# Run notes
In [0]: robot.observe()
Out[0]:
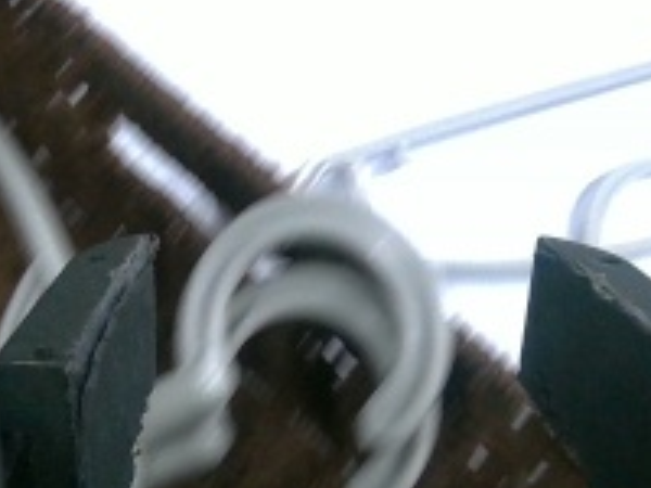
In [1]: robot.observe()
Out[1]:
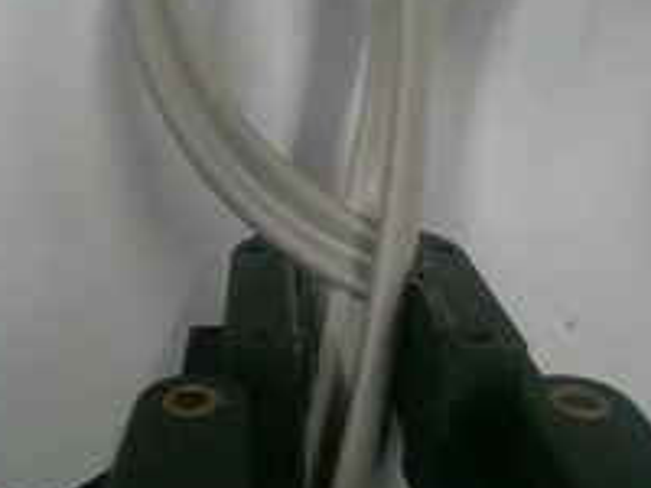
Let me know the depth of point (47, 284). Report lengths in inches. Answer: 4.7 inches.
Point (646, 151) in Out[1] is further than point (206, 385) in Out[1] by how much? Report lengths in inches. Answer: 2.2 inches.
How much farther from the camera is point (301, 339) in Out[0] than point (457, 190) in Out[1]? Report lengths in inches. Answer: 3.9 inches.
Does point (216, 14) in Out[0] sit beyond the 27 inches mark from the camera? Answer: No.
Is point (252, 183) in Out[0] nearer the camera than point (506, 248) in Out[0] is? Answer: Yes.
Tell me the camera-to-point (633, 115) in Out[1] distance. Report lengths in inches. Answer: 5.1 inches.
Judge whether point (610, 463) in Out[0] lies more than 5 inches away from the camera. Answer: No.
